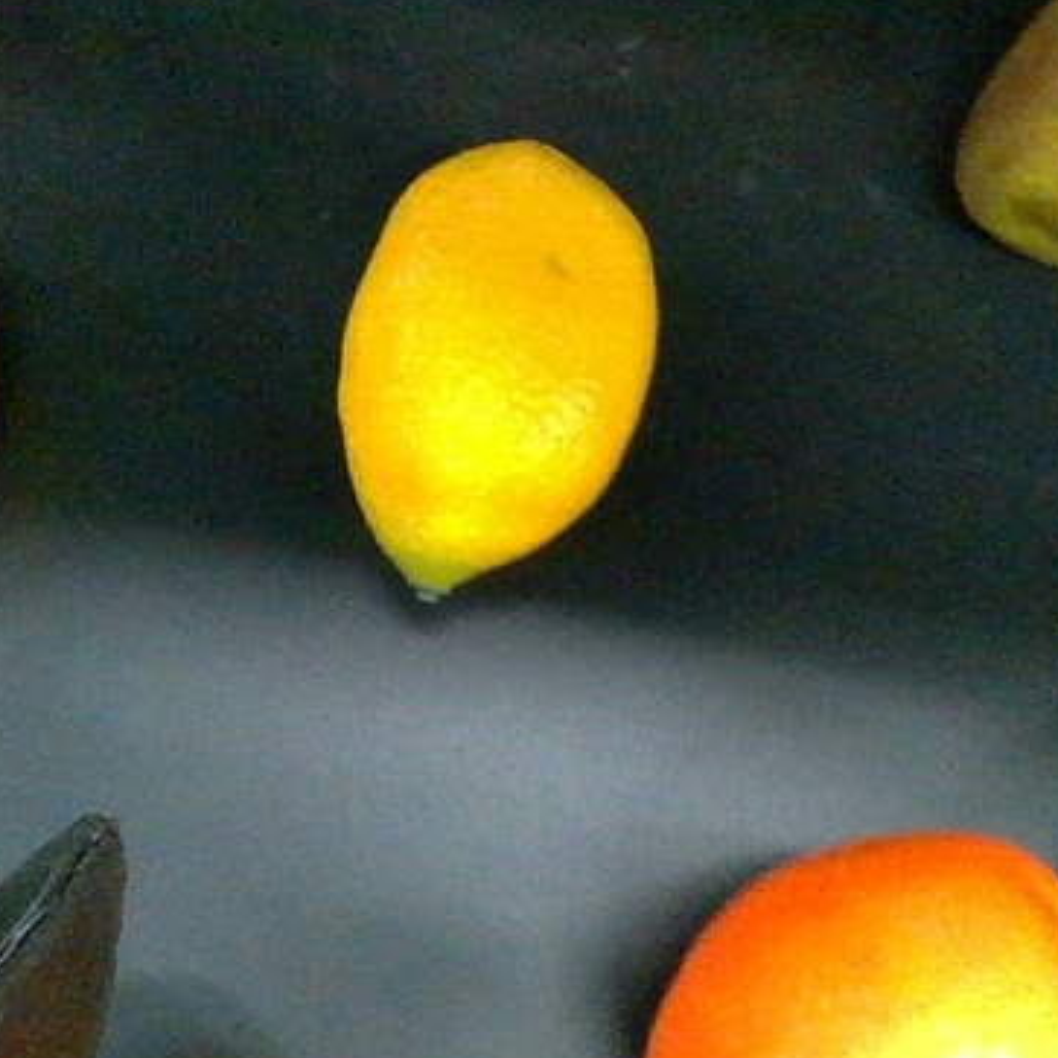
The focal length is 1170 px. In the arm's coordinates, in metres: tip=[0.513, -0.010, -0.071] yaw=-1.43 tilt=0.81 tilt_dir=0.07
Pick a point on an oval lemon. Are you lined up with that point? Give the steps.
Oval lemon: at (496, 359)
Going straight down, the gripper lands at: (469, 911)
Error right in the image ≈ -0.002 m
Error up in the image ≈ 0.092 m
Image right, in the arm's axes = (cos(yaw), sin(yaw)) = (cos(-1.43), sin(-1.43)) = (0.140, -0.990)
Image up, in the arm's axes = (-sin(yaw), cos(yaw)) = (0.990, 0.140)
Move = error right * image right + error up * image up = -0.002 * (0.140, -0.990) + 0.092 * (0.990, 0.140) = (0.091, 0.015) m
Target = tip + move = (0.513, -0.010) + (0.091, 0.015) = (0.604, 0.005) m
Length of the move = sqrt(0.091^2 + 0.015^2) = 0.092 m
Lined up (within 0.02 m)? 0.092 >= 0.02, so no
